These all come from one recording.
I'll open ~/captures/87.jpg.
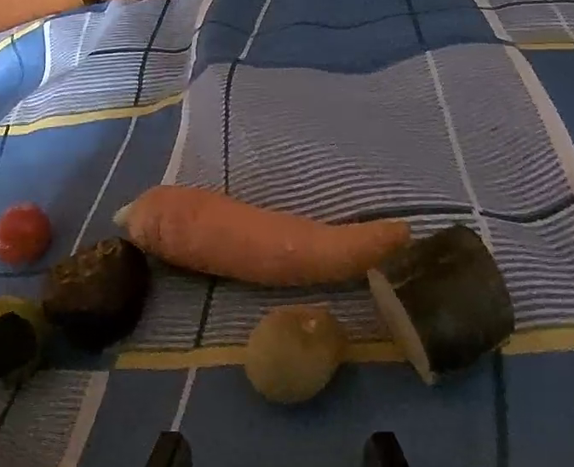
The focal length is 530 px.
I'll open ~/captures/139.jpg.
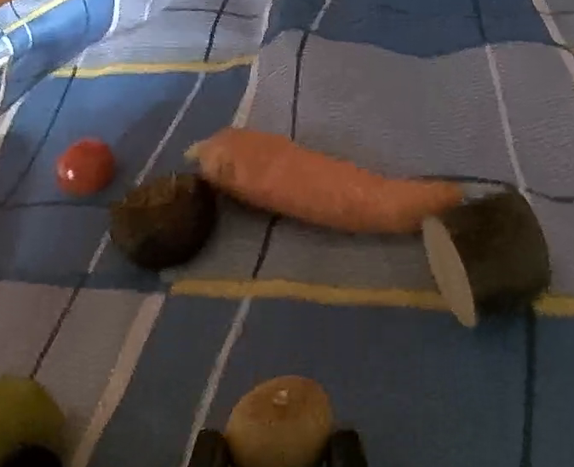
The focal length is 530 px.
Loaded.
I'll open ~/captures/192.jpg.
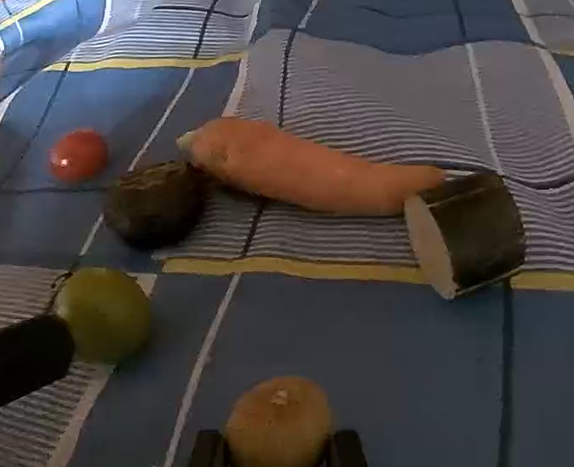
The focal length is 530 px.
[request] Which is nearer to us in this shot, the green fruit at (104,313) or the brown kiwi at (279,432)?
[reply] The brown kiwi
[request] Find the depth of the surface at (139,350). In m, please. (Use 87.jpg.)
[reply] 0.172 m
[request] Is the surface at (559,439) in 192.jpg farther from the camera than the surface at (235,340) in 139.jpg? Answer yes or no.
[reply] No
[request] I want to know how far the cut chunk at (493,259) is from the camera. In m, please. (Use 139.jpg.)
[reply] 0.129 m
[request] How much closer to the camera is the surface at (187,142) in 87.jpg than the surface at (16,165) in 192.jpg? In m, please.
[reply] 0.041 m
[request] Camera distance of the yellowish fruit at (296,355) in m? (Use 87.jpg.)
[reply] 0.132 m
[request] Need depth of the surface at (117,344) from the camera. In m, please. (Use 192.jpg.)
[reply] 0.158 m
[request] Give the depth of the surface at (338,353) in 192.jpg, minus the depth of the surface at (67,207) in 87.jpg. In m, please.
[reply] -0.096 m
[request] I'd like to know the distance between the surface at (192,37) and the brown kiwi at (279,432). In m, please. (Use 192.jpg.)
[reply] 0.276 m
